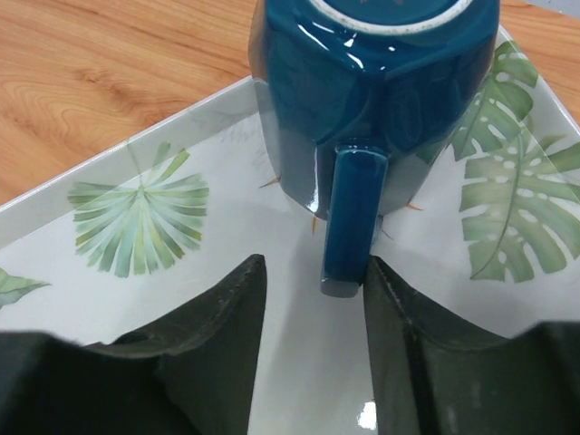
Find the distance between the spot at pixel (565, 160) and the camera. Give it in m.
0.186 m
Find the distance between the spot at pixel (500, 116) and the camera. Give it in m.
0.197 m
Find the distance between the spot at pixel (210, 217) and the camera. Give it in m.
0.197 m
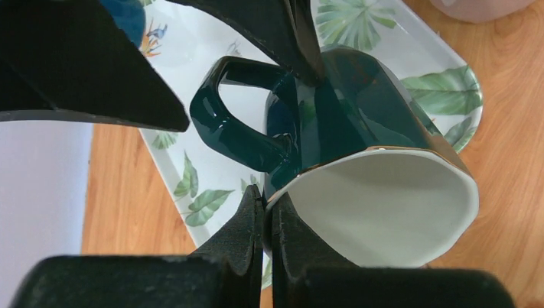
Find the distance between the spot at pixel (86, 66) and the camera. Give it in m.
0.135 m
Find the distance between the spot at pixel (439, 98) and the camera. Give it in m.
0.240 m
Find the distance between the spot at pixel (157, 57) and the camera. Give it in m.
0.428 m
